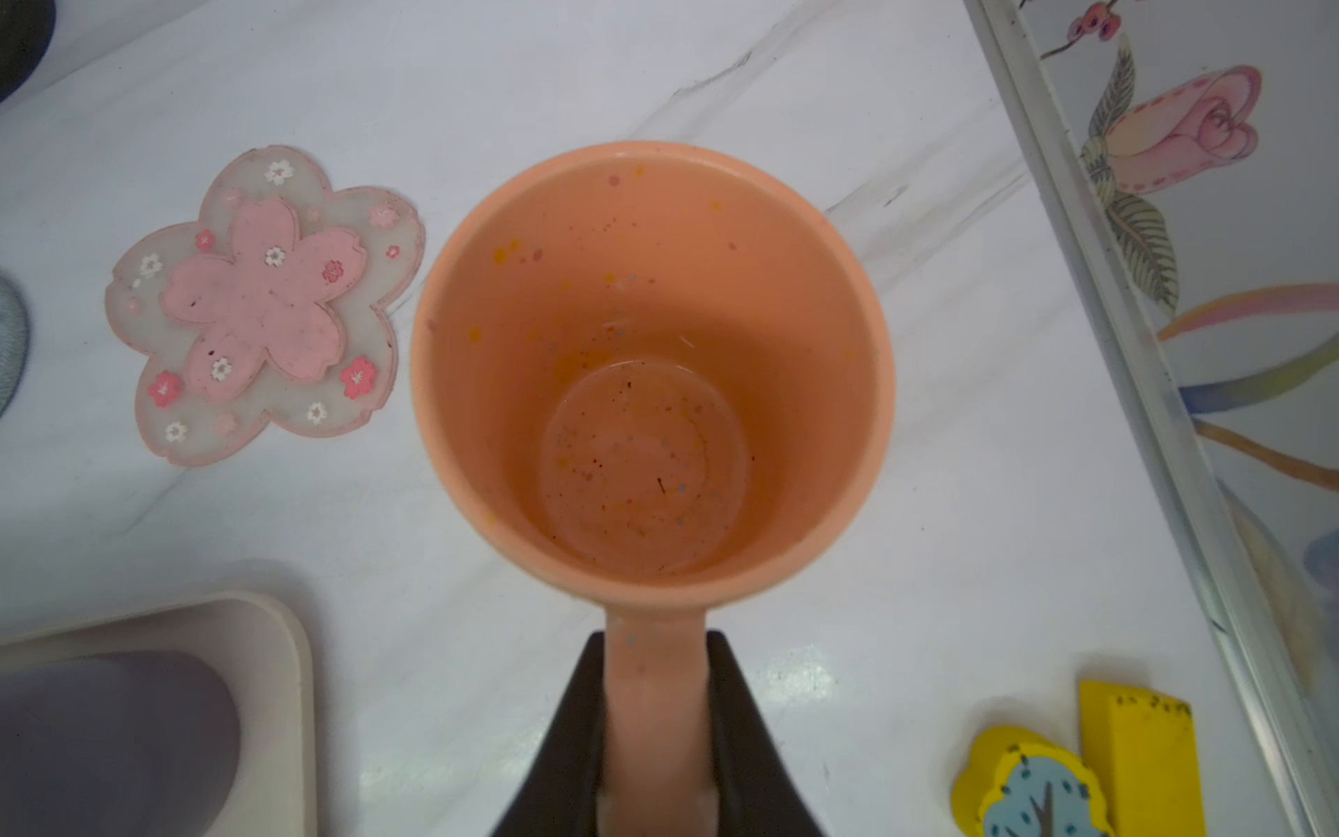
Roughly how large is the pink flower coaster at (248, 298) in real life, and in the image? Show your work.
Real span ≈ 15.0 cm
Opposite edges: (115, 333), (418, 264)
Span in pixels = √((418 − 115)² + (333 − 264)²) = 311 px
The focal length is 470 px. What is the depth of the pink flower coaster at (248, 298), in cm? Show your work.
Depth = focal length × real span ÷ span in pixels = 470 × 15.0 ÷ 311 = 22.7 cm
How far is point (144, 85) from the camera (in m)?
0.261
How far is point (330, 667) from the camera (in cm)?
19.4
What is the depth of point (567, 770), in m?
0.062
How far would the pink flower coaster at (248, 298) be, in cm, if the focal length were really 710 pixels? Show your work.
Depth = focal length × real span ÷ span in pixels = 710 × 15.0 ÷ 311 = 34.2 cm
